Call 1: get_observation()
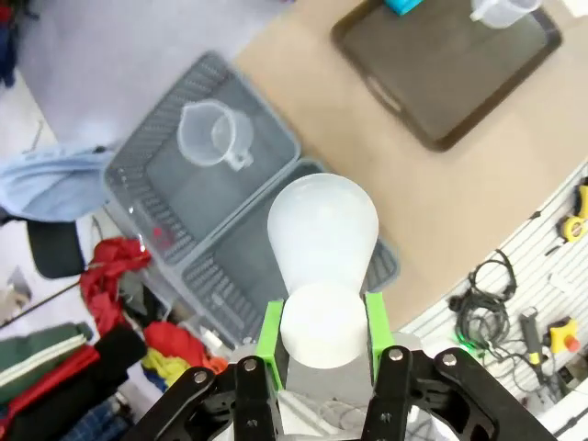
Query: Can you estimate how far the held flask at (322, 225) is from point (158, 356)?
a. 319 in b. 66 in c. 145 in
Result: b.
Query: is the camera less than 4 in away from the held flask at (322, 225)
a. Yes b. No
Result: b.
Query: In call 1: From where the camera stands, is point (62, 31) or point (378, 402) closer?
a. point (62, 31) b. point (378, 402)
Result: b.
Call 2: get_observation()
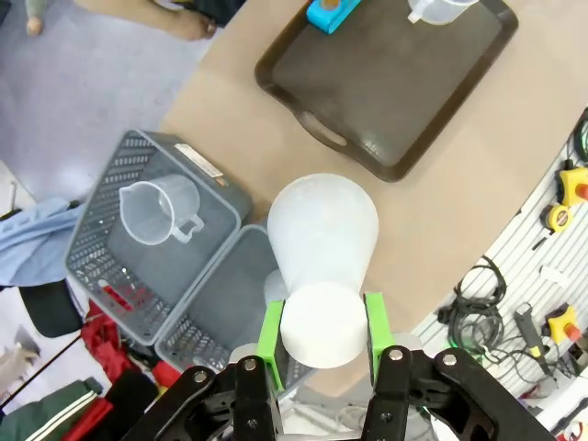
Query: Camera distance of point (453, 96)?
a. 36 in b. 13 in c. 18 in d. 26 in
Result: c.
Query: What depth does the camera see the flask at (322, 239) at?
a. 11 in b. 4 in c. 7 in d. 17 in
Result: c.
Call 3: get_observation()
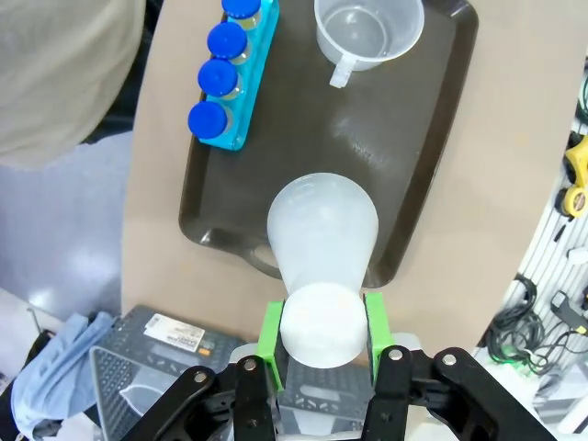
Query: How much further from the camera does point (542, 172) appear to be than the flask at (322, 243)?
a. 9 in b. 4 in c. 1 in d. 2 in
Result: a.
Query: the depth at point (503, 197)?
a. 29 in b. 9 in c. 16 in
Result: c.
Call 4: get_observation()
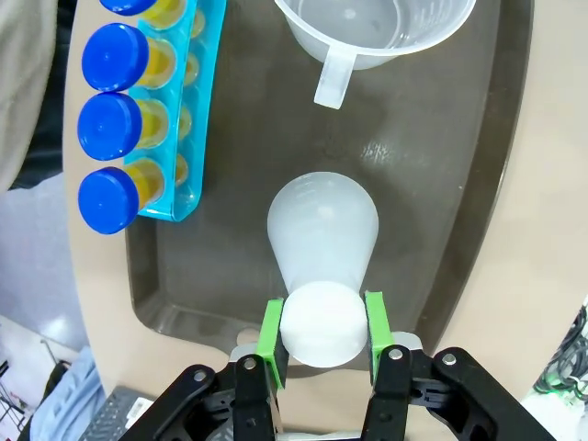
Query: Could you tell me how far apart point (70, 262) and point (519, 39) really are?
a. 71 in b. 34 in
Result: a.
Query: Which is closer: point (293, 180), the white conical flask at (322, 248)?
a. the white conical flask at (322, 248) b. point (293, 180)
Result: a.
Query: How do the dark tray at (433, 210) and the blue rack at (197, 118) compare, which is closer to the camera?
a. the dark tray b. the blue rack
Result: b.
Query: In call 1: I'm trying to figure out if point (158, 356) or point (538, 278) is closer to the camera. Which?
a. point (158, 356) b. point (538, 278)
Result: b.
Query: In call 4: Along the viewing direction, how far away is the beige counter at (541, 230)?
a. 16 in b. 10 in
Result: b.
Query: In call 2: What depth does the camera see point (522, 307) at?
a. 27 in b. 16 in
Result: a.
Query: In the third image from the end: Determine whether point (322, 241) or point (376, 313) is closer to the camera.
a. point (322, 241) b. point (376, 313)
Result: b.
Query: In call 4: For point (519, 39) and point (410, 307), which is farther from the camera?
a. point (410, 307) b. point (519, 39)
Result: a.
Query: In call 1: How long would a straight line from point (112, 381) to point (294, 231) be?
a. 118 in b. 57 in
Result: b.
